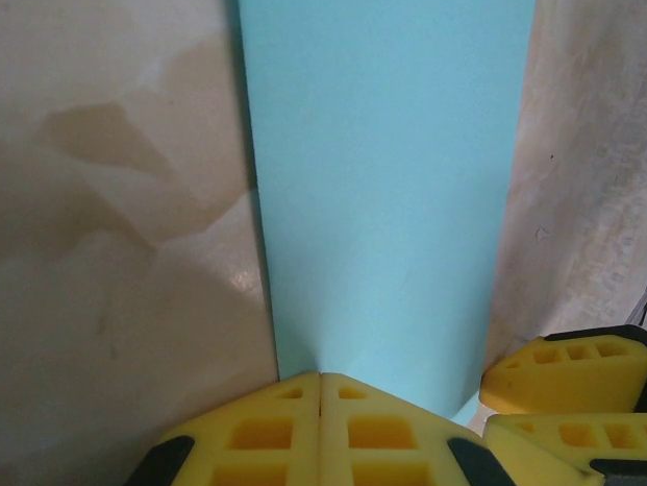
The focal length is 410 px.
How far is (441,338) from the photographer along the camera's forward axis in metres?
0.135

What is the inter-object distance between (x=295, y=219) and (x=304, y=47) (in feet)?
0.097

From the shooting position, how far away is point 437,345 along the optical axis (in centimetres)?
13.4

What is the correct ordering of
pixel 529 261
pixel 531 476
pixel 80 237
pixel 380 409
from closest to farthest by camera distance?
1. pixel 80 237
2. pixel 380 409
3. pixel 531 476
4. pixel 529 261

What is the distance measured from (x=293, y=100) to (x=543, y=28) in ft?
0.335

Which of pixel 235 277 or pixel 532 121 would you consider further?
pixel 532 121

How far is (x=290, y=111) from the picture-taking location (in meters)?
0.069

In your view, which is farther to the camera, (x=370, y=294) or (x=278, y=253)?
(x=370, y=294)

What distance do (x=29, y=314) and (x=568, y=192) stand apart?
0.677ft

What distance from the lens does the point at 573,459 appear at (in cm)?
12.4

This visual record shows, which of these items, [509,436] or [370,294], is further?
[509,436]

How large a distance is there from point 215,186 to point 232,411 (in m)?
0.040

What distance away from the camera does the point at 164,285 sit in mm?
62

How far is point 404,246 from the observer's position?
4.13 inches

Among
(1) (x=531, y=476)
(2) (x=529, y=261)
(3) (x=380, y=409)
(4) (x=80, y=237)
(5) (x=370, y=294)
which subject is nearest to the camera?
(4) (x=80, y=237)

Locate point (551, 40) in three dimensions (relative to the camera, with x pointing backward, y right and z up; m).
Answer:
(-0.133, 0.074, 0.066)

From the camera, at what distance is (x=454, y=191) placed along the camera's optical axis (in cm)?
11.5

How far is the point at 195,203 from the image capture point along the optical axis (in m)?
0.062

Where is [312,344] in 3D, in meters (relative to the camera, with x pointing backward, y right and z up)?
(-0.090, -0.003, -0.022)

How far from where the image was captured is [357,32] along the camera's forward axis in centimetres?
7.5

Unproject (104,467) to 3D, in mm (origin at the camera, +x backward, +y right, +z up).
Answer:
(-63, -34, -35)

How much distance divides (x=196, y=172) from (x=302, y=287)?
33 mm

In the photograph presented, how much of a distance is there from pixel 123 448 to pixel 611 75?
0.231 metres
